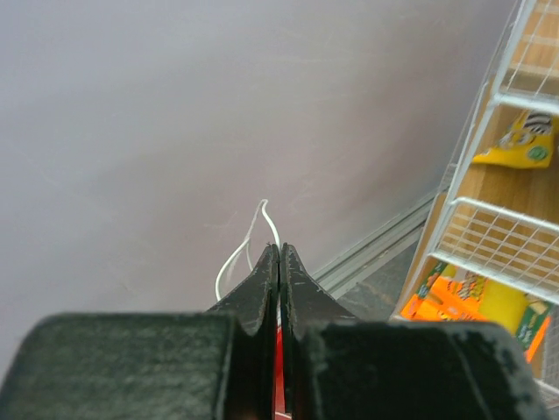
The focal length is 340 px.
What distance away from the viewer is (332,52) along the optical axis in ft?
1.061

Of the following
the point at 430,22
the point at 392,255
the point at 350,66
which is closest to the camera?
the point at 350,66

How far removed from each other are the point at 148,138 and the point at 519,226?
12.51 inches

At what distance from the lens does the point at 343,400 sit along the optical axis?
0.095ft

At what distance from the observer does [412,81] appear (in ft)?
1.386

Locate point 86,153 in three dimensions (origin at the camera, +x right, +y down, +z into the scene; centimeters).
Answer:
(-14.2, -4.1, 25.2)

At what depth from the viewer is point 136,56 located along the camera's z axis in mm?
231

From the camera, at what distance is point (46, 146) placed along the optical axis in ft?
0.769

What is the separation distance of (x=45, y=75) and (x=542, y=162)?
389mm

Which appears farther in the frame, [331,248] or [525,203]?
[331,248]

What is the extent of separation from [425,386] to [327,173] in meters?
0.419

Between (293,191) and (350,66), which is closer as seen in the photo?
(350,66)

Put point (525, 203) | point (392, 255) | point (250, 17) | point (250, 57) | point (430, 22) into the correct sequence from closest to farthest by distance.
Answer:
point (250, 17) < point (250, 57) < point (525, 203) < point (430, 22) < point (392, 255)

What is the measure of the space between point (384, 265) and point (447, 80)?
0.291 metres

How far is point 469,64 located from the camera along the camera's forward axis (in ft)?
1.532

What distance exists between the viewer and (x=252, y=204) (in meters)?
0.397

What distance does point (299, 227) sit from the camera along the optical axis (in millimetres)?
486

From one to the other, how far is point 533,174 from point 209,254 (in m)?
0.349

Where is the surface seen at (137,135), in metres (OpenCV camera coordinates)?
(-0.110, -0.058, 0.266)

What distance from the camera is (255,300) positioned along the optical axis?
3.45 inches

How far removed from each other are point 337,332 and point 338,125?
38.4 centimetres

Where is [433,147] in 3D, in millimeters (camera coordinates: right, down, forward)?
(254, -103, 561)

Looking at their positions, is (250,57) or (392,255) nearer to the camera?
(250,57)
